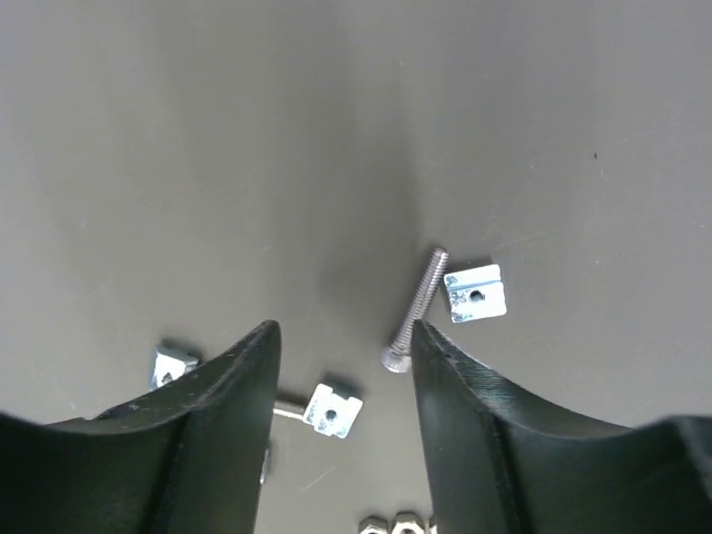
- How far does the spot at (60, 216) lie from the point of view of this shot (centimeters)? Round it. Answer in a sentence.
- The distance between the lens and the spot at (60, 216) is 17 cm.
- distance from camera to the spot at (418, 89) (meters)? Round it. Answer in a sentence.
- The distance between the lens and the spot at (418, 89) is 0.15 m.
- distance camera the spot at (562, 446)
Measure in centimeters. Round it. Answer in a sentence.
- From where the picture was taken, the spot at (562, 446) is about 4 cm away.
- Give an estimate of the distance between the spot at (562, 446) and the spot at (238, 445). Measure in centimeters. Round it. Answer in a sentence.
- distance from the spot at (562, 446) to the spot at (238, 445) is roughly 7 cm
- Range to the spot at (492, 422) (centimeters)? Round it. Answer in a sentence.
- Along the camera's viewing axis, the spot at (492, 422) is 7 cm out.
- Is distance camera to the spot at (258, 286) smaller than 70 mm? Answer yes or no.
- No
